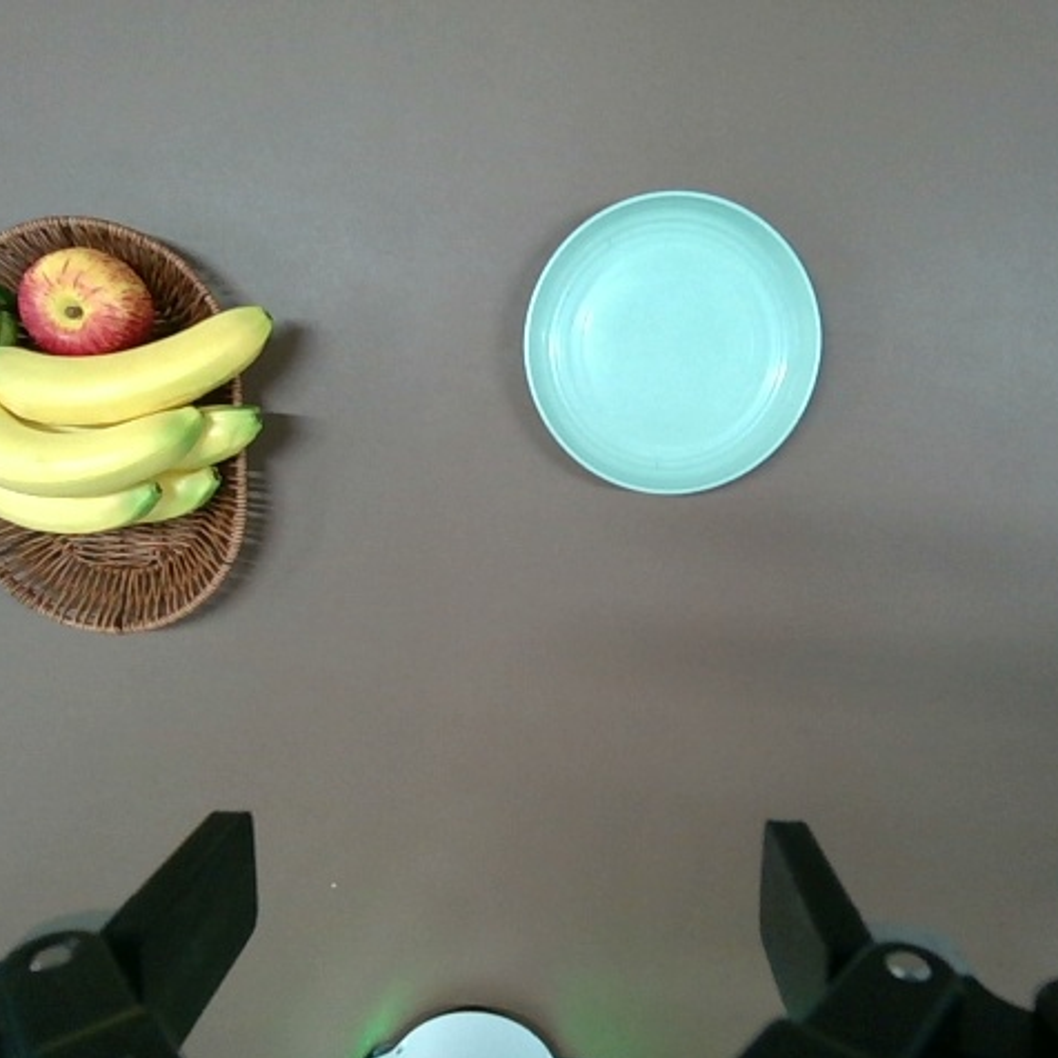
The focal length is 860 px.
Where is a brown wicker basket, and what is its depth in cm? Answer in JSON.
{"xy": [130, 579], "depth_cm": 61.9}
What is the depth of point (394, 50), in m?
0.560
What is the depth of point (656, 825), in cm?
67.2
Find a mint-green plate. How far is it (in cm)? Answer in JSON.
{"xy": [674, 312], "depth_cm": 58.9}
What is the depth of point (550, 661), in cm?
64.5
